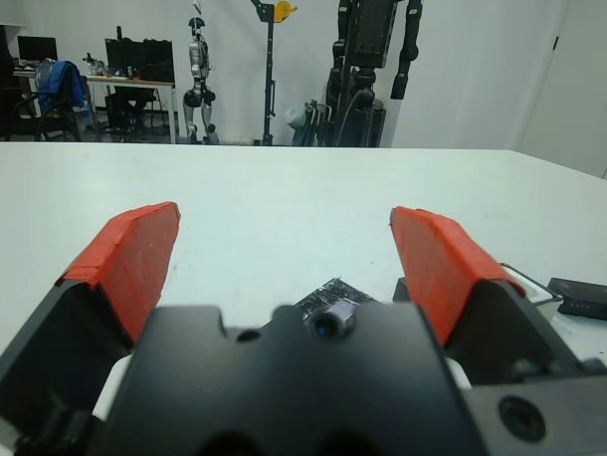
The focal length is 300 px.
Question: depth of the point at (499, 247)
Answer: 0.33 m

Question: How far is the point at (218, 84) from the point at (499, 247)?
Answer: 2.66 m

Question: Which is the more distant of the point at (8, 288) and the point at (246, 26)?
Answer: the point at (246, 26)

